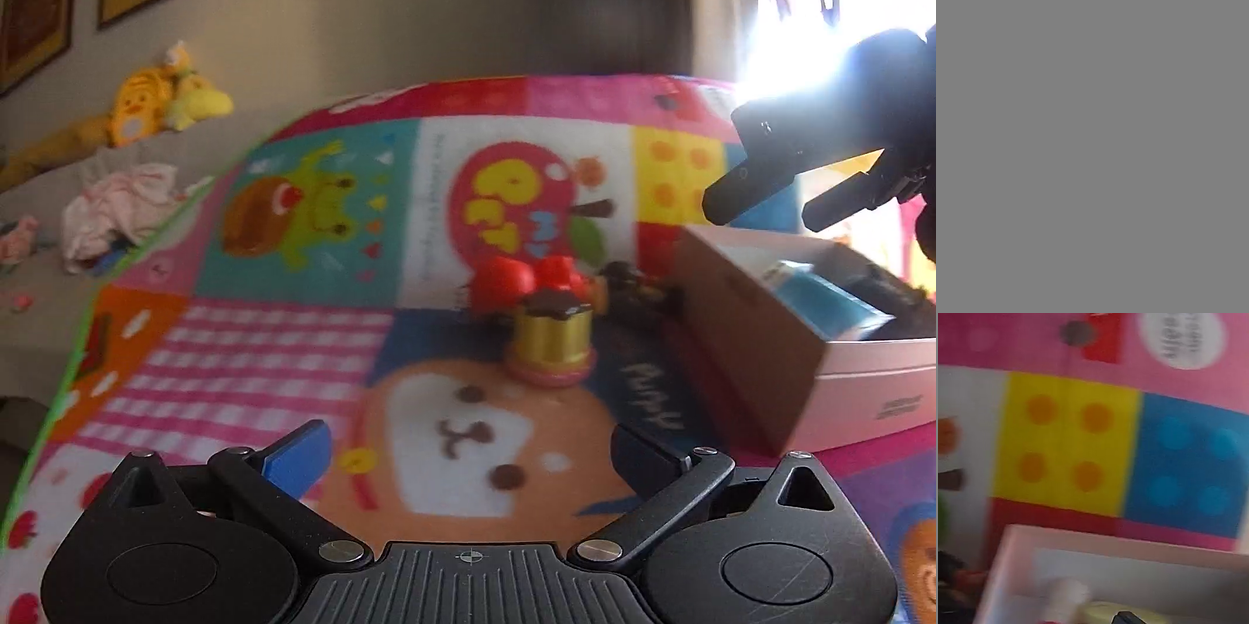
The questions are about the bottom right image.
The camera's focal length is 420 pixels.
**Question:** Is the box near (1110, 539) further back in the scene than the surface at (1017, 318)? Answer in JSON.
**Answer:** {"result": false}

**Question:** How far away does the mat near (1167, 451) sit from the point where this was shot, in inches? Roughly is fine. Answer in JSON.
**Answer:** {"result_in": 12}

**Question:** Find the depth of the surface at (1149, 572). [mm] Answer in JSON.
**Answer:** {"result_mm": 285}

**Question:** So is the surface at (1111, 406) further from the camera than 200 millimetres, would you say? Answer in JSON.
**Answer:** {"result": true}

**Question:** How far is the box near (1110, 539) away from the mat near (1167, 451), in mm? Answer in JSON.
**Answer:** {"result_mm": 83}

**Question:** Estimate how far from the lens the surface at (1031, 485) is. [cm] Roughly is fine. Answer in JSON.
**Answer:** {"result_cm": 31}

